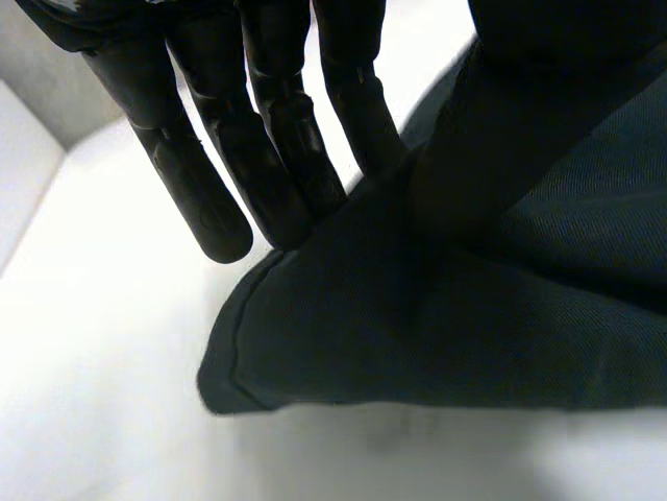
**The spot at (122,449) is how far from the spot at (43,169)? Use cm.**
45.8

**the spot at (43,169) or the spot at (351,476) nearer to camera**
spot at (351,476)

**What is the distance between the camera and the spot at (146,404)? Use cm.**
18.8

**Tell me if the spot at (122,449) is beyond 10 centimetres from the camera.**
Yes.

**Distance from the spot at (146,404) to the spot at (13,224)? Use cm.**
33.8

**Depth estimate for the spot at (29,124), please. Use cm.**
52.4

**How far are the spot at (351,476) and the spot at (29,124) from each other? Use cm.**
60.9

